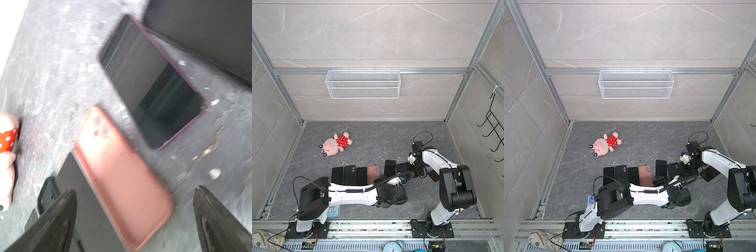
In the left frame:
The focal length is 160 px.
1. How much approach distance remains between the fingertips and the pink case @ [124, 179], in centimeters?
Approx. 7.1 cm.
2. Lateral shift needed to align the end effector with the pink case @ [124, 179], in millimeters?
12 mm to the left, approximately.
